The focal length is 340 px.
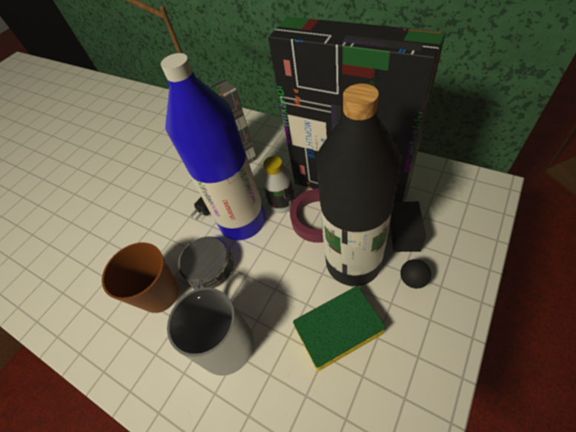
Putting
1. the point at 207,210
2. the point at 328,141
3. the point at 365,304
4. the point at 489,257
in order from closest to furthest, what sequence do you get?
the point at 328,141, the point at 365,304, the point at 489,257, the point at 207,210

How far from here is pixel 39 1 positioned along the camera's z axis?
1.569 m

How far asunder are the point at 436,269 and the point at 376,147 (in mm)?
288

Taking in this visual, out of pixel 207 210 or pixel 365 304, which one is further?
pixel 207 210

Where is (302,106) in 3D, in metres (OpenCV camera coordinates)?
(0.021, -0.158, 0.492)

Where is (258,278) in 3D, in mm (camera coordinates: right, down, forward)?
(-48, 101, 555)

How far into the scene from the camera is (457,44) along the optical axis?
27.39 inches

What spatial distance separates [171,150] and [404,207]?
0.513 m

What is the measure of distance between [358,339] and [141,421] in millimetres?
308

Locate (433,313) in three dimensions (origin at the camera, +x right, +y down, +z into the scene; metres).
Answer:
(0.205, 0.137, 0.488)

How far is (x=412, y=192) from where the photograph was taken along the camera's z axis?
0.612 metres

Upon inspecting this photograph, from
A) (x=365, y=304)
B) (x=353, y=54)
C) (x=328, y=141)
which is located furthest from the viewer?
(x=365, y=304)

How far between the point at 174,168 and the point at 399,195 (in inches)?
18.17

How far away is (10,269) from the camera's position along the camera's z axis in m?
0.633

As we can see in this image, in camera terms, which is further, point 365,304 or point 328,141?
point 365,304

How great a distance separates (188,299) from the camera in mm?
440

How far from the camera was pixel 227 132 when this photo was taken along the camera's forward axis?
0.431m

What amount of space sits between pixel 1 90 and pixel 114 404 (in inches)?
41.66

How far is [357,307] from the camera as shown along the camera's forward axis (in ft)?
1.569

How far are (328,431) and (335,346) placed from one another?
0.099 metres

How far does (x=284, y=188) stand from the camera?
0.572m

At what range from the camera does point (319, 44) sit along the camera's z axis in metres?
0.404
